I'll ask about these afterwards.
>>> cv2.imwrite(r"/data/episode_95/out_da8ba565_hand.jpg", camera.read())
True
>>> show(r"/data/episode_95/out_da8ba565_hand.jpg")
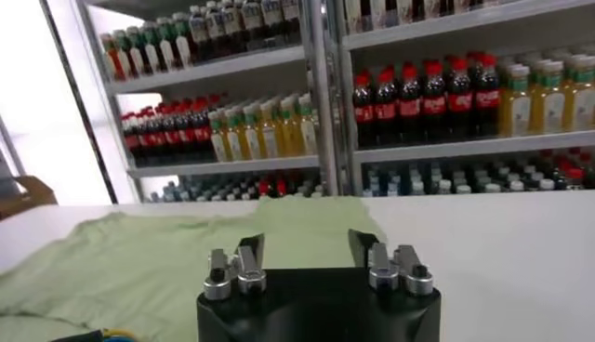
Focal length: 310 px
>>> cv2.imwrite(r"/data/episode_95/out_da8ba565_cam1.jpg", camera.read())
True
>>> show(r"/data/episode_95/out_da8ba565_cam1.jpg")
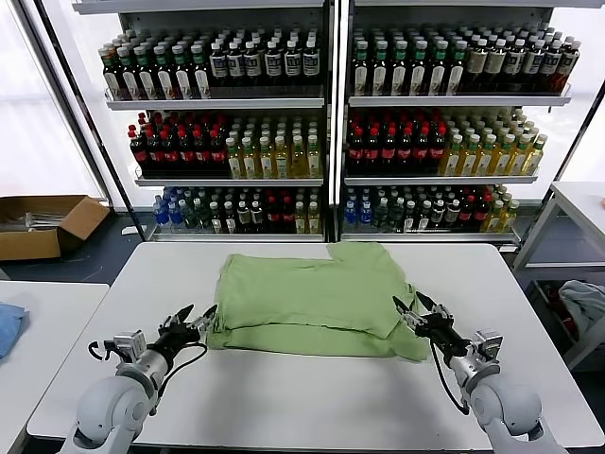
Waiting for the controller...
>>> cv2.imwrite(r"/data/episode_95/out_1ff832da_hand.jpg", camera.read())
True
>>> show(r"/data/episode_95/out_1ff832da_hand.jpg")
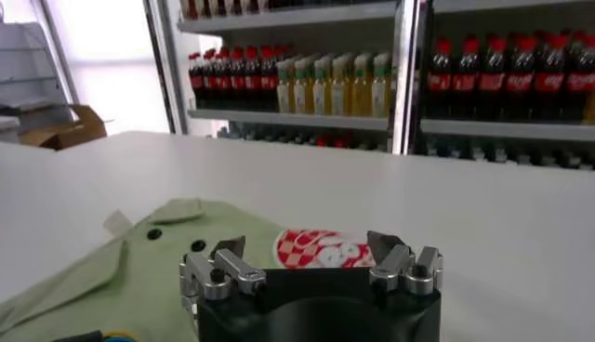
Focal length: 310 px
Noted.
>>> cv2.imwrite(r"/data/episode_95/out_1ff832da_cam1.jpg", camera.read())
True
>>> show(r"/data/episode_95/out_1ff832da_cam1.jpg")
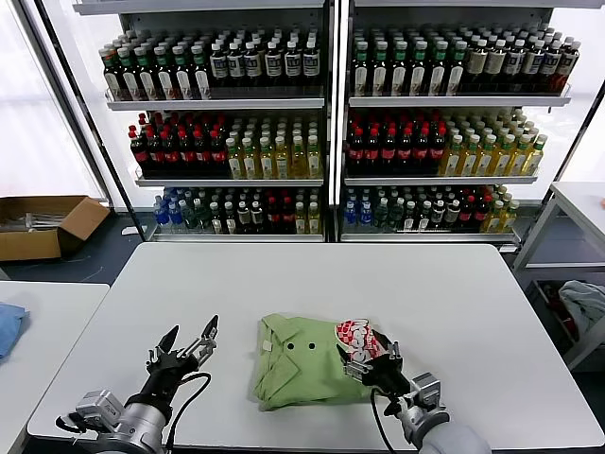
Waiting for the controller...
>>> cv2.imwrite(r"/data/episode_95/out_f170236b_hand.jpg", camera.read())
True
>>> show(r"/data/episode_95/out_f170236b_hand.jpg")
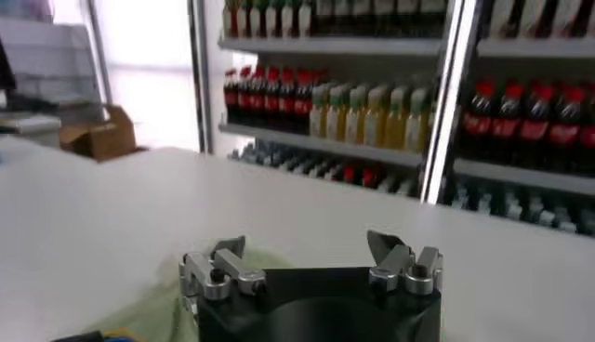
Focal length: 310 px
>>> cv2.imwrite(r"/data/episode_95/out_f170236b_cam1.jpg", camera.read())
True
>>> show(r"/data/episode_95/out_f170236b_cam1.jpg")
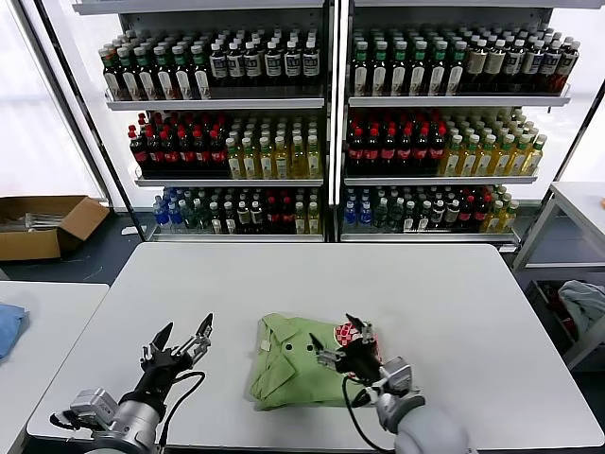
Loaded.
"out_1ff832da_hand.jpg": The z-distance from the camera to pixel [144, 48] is 85.9 inches.
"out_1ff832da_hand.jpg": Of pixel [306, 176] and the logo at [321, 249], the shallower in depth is the logo at [321, 249].
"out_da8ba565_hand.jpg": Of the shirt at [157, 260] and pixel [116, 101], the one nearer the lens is the shirt at [157, 260].
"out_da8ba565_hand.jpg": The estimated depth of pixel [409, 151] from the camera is 37.4 inches.
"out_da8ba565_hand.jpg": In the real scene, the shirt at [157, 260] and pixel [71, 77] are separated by 44.0 inches, point to point.
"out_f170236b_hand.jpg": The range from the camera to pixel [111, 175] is 21.9 inches.
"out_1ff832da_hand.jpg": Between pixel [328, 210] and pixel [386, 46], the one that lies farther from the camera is pixel [386, 46].
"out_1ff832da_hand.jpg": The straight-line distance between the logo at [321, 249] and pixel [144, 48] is 94.3 inches.
